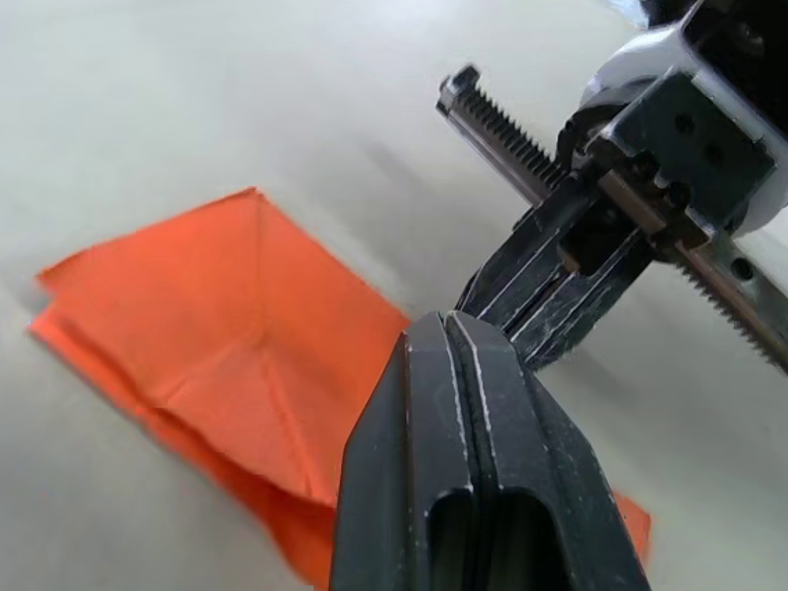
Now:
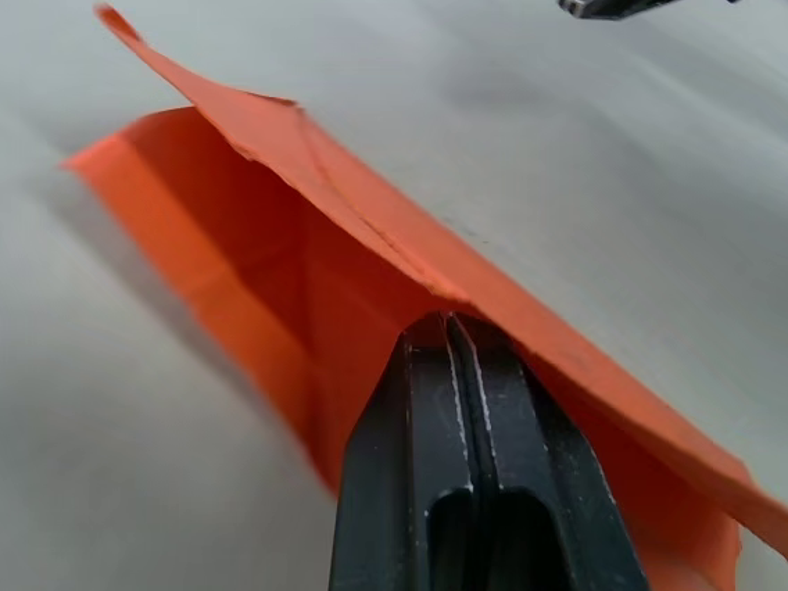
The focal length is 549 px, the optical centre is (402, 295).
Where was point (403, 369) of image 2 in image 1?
on the gripper
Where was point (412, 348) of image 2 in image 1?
on the gripper
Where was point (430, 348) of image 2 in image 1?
on the gripper
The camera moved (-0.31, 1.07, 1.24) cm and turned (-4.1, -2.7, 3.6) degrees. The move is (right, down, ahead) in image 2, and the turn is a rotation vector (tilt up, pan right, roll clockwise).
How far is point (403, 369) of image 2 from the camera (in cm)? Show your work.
Match in image 1: it moves with the camera, so can't triangulate
Estimated depth ≈ 7.0 cm
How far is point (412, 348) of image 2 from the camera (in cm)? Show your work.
Match in image 1: it moves with the camera, so can't triangulate
Estimated depth ≈ 7.3 cm
